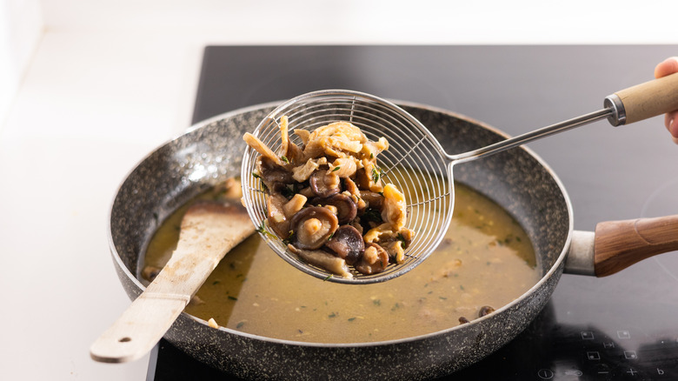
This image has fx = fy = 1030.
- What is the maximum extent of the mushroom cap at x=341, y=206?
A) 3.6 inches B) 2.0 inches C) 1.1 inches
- C
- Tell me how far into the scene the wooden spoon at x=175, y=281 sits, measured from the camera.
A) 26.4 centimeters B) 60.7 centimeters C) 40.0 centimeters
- B
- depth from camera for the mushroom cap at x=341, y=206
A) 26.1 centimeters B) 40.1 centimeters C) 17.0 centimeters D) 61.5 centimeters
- D
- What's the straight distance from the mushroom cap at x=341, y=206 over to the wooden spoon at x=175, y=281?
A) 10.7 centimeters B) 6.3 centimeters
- A
